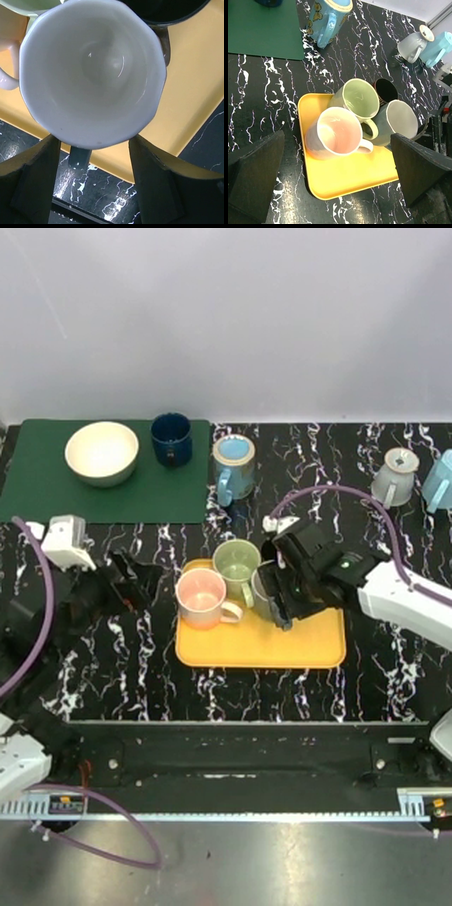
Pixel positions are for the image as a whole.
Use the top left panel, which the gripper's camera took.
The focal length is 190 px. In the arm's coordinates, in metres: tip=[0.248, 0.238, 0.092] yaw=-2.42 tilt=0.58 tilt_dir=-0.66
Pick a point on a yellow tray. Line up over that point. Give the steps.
Yellow tray: at (208, 71)
Where the gripper would land: (94, 135)
Error right in the picture ≈ 0.113 m
Error up in the picture ≈ 0.044 m
Picture right, in the arm's axes = (cos(yaw), sin(yaw)) = (cos(-2.42), sin(-2.42)) = (-0.751, -0.661)
Picture up, in the arm's axes = (-sin(yaw), cos(yaw)) = (0.661, -0.751)
Move = error right × picture right + error up × picture up = 0.113 × (-0.751, -0.661) + 0.044 × (0.661, -0.751) = (-0.056, -0.108) m
Goal = tip + move = (0.248, 0.238) + (-0.056, -0.108) = (0.192, 0.130) m
Length of the move = √((-0.056)² + (-0.108)²) = 0.122 m
Lined up to begin with (within 0.02 m)? 0.122 ≥ 0.02, so no
